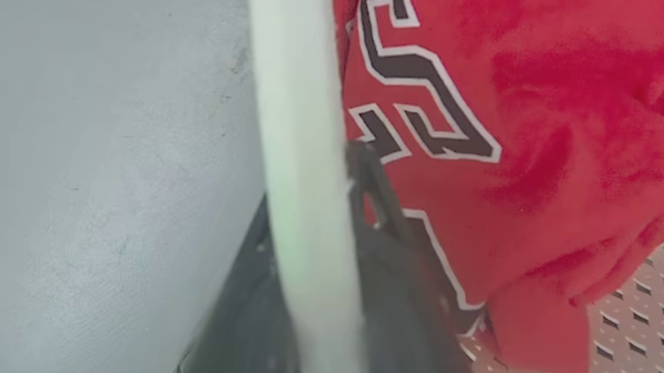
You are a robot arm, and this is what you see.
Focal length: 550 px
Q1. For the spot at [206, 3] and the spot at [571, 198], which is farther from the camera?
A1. The spot at [206, 3].

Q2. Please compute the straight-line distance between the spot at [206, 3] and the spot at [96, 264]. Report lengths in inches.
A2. 8.1 inches.

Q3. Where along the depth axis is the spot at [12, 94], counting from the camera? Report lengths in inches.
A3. 15.7 inches.

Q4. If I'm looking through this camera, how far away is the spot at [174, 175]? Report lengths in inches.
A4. 15.4 inches.

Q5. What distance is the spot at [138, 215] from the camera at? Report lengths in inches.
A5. 15.7 inches.

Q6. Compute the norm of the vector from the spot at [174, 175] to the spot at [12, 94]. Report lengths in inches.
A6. 5.4 inches.

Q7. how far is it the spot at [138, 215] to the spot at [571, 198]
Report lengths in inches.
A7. 12.1 inches.

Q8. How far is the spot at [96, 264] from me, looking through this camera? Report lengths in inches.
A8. 16.1 inches.

